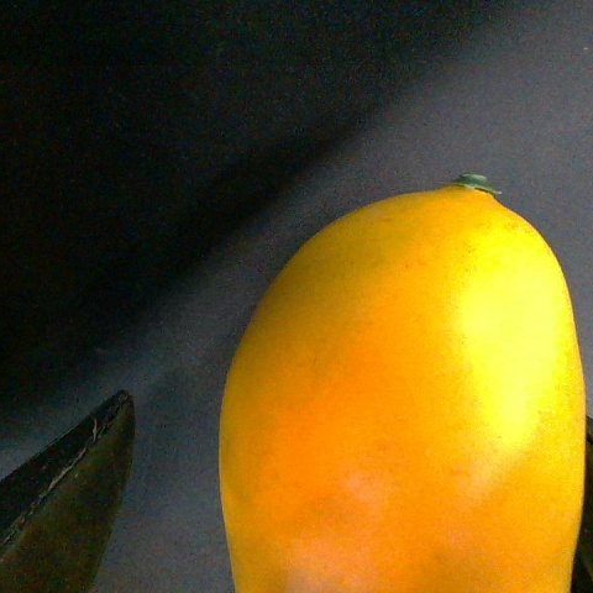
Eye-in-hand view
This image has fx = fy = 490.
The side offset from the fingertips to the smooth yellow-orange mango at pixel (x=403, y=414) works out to 0.6 centimeters right.
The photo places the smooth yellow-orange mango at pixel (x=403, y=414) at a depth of 6.4 centimeters.
